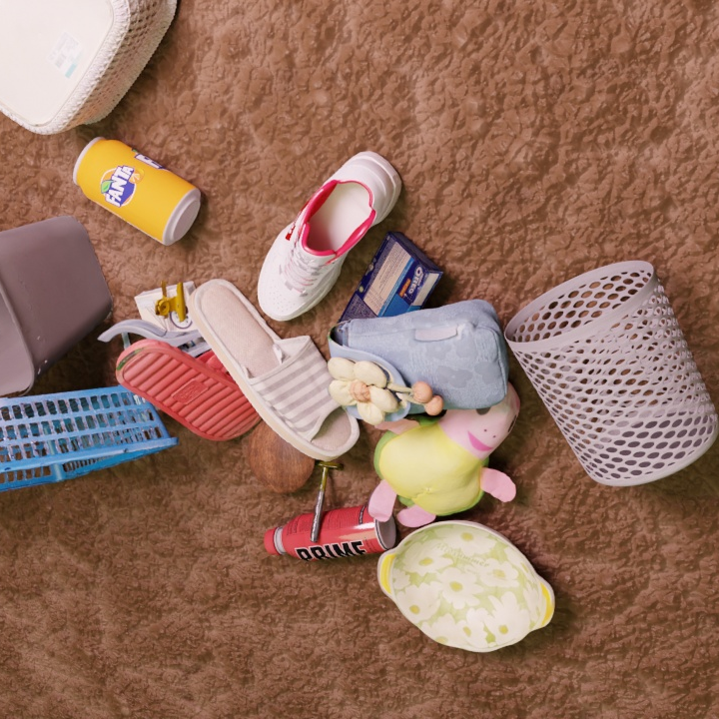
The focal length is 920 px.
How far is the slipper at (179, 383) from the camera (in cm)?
113.6
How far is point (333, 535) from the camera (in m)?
1.18
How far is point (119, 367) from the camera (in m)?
1.25
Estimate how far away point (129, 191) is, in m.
1.07
